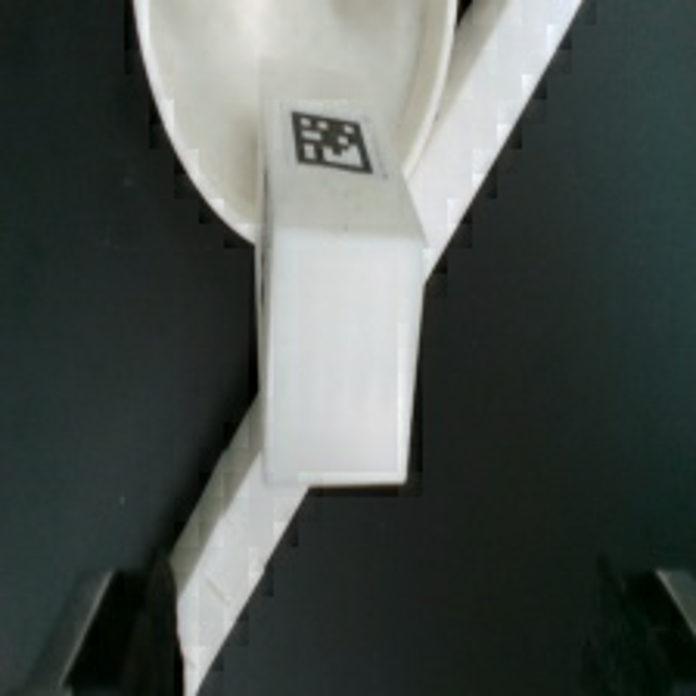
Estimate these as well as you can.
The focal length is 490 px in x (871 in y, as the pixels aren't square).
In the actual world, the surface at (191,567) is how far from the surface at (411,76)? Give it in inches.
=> Estimated: 5.3 in.
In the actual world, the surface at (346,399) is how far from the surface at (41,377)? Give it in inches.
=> Estimated: 5.4 in.
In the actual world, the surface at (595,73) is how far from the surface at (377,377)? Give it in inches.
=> Estimated: 5.9 in.
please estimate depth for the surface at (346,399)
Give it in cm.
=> Maybe 11.6 cm.
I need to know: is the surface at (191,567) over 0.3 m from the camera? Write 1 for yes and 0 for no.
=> 0
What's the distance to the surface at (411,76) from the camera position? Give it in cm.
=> That's 18.2 cm.
